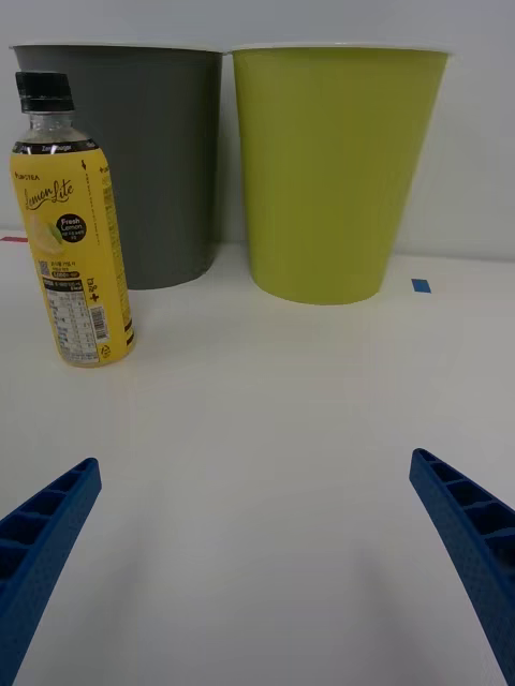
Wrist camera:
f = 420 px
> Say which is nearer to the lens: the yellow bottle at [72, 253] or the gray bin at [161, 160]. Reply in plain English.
Checking the yellow bottle at [72, 253] against the gray bin at [161, 160], the one with less depth is the yellow bottle.
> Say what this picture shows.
A yellow-labelled drink bottle stands on a white surface near a dark gray bin and a yellow-green bin, with blue gripper fingers in the foreground.
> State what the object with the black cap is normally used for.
Holding a drink
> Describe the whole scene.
Two bins, one dark gray and one yellow-green, stand side by side on a white surface against a pale wall. A bottle with a yellow label and black cap stands in front of the gray bin on the left. Two blue gripper fingers reach in from the lower left and right edges, with empty surface between them.
